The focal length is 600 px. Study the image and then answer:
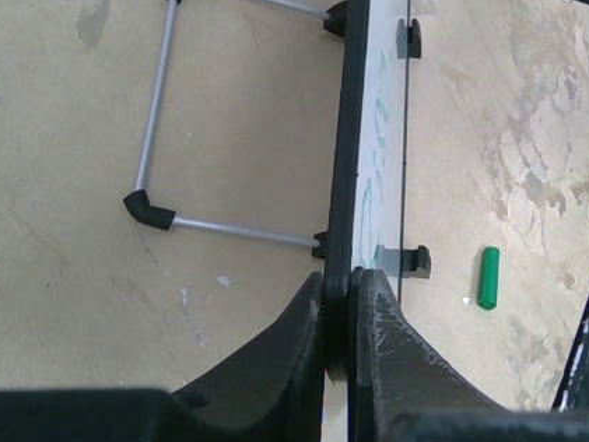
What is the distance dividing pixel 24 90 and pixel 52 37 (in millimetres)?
33

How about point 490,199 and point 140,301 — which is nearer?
point 140,301

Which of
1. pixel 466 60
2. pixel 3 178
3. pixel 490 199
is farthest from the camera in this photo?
pixel 466 60

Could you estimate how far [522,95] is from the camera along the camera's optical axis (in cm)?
47.4

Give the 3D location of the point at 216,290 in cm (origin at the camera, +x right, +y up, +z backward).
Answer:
(-3.8, -3.5, -31.7)

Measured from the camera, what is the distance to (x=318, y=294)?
0.13 m

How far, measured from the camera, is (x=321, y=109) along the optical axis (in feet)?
1.24

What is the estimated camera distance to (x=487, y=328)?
15.36 inches

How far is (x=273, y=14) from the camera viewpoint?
380 millimetres

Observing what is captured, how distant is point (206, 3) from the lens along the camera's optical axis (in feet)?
1.18

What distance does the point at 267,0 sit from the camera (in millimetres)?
380

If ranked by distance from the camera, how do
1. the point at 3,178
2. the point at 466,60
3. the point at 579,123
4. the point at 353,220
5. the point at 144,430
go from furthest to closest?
the point at 579,123 > the point at 466,60 > the point at 3,178 > the point at 353,220 > the point at 144,430

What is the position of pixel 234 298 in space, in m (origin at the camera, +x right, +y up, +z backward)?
(-0.029, -0.039, -0.320)

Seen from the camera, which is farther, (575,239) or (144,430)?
(575,239)

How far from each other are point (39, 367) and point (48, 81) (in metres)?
0.13

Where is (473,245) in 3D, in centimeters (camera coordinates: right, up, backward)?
(12.4, -1.7, -40.4)

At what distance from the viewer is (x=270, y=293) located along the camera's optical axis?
0.33m

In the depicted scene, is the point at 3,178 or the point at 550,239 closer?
the point at 3,178

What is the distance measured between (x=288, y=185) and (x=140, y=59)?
0.10 metres

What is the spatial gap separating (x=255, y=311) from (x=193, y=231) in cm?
5.2

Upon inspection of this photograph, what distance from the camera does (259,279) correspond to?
1.078ft

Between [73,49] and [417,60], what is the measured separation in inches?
9.13

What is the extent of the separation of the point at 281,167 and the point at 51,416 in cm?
31.8
